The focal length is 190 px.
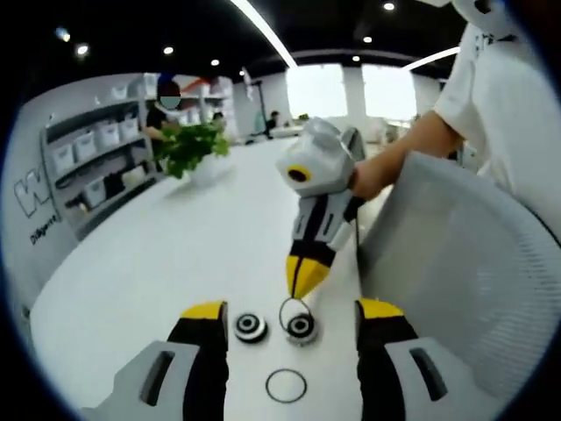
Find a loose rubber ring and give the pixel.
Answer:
(267, 386)

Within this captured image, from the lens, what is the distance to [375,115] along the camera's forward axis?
403.0cm

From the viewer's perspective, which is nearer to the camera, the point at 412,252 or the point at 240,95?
the point at 412,252

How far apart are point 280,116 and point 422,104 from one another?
4124 mm

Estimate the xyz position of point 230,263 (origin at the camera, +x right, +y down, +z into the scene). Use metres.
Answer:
(-0.103, 0.090, 0.325)

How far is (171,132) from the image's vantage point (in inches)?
25.84

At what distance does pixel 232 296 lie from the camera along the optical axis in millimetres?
260

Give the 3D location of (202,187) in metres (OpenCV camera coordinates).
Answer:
(-0.366, -0.121, 0.751)

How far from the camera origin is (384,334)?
0.062 metres

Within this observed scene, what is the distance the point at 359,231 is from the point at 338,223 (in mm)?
192

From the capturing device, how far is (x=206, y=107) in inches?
119.14

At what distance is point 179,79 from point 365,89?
4.411 m

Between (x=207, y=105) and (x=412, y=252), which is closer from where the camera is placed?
(x=412, y=252)

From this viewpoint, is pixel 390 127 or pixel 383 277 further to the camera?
pixel 390 127

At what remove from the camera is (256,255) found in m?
0.337

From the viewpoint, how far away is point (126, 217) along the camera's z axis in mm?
619

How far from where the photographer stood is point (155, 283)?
286 millimetres

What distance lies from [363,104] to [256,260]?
5.144m
